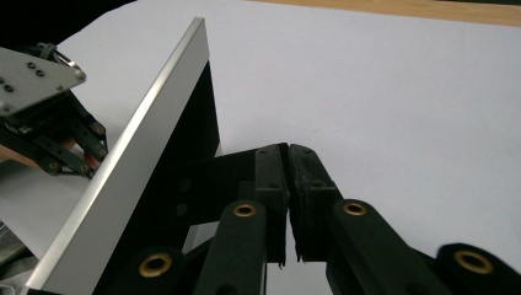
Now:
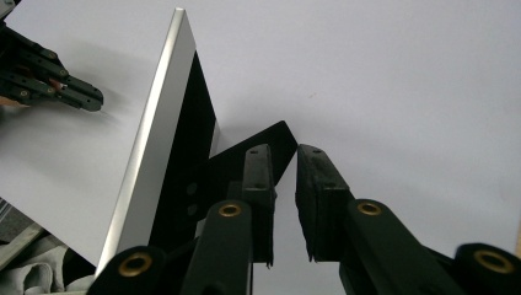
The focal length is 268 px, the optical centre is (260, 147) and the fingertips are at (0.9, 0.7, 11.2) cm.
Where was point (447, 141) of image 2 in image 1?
[452, 179]
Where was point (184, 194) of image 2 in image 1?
[177, 191]
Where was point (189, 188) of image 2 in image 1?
[182, 185]
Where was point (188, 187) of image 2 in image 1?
[181, 183]
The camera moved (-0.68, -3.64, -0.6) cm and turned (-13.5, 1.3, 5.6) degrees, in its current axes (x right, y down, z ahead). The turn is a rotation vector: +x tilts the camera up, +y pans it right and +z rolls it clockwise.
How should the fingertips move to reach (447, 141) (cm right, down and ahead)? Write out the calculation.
In image 1: (452, 179)
Lens distortion: small
With the camera's turn undone = (452, 179) rotated by (13.5, -1.3, -5.6) degrees = (444, 97)
Parallax in y = 97 - 141 = -44 px
Pixels from centre = 97 - 147 = -50 px
Depth = (focal length * move down - pixels from centre * move ahead) / parallax = (268 * (-3.64) - (-50) * (-0.6)) / (-44) = (-975.52 - 30) / (-44) = -1005.52 / (-44) = 22.9 cm
Right of the camera ≈ 16.2 cm
Down from the camera ≈ -0.5 cm
Offset = (right, down, depth) - fingertips = (16.2, -0.5, 22.9) - (0.9, 0.7, 11.2) = (15.3, -1.2, 11.7) cm
Is that point where the fingertips would close? no
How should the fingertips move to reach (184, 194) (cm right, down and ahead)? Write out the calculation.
In image 1: (177, 191)
Lens distortion: small
With the camera's turn undone = (177, 191) rotated by (13.5, -1.3, -5.6) degrees = (173, 136)
Parallax in y = 136 - 194 = -58 px
Pixels from centre = 136 - 147 = -11 px
Depth = (focal length * move down - pixels from centre * move ahead) / parallax = (268 * (-3.64) - (-11) * (-0.6)) / (-58) = (-975.52 - 6.6) / (-58) = -982.12 / (-58) = 16.9 cm
Right of the camera = (x - centre x) * depth / focal length = (184 - 260) * 16.9 / 268 = -4.8 cm
Down from the camera = (y - centre y) * depth / focal length = (194 - 147) * 16.9 / 268 = 3.0 cm
Offset = (right, down, depth) - fingertips = (-4.8, 3.0, 16.9) - (0.9, 0.7, 11.2) = (-5.7, 2.3, 5.7) cm
Is that point where the fingertips would close? no
